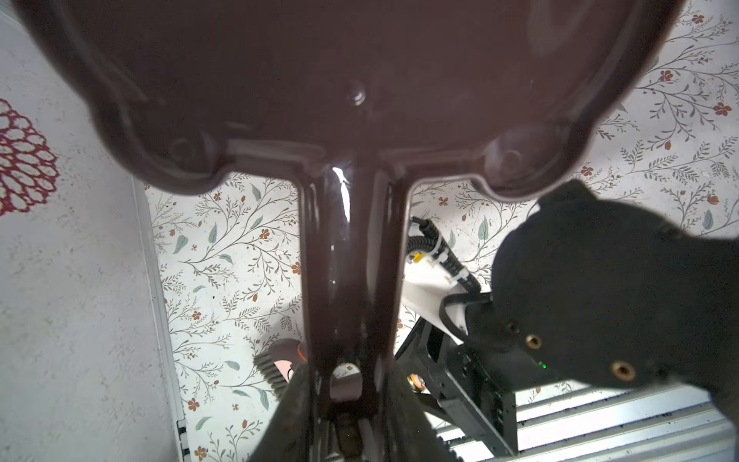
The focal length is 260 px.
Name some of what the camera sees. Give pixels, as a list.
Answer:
- dark brown dustpan (340, 80)

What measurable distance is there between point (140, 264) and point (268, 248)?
0.271 meters

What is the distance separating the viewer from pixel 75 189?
0.417 m

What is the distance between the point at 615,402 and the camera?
318mm

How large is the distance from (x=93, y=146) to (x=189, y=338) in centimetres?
37.2

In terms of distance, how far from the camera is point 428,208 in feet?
1.252

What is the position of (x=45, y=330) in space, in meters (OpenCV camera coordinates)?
(-0.389, 0.121, 0.331)

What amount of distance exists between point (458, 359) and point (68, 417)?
478 millimetres

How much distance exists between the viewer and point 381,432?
0.060 m

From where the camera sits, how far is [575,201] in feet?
0.306

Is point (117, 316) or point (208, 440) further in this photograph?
point (117, 316)

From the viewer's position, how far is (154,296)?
0.447m

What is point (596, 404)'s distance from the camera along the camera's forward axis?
1.051 feet

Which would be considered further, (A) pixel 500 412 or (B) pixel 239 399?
(B) pixel 239 399

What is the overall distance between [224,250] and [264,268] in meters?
0.074

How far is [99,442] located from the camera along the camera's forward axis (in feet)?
1.146

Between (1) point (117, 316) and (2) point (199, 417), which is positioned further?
(1) point (117, 316)

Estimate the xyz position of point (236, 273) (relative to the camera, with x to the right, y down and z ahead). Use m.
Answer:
(-0.177, 0.065, 0.414)
